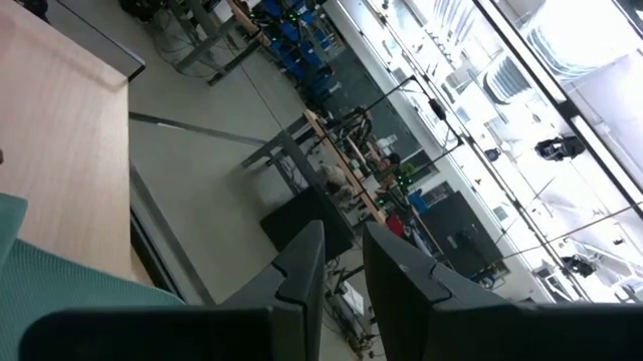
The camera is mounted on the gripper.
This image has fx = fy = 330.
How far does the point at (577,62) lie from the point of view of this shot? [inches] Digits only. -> 101.2
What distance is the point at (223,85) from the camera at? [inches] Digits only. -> 156.4
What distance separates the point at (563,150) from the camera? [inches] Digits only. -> 152.1
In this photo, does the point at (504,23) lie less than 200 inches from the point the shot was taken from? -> yes
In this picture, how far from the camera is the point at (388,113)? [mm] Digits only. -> 4318
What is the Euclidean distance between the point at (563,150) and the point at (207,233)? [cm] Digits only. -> 407.6
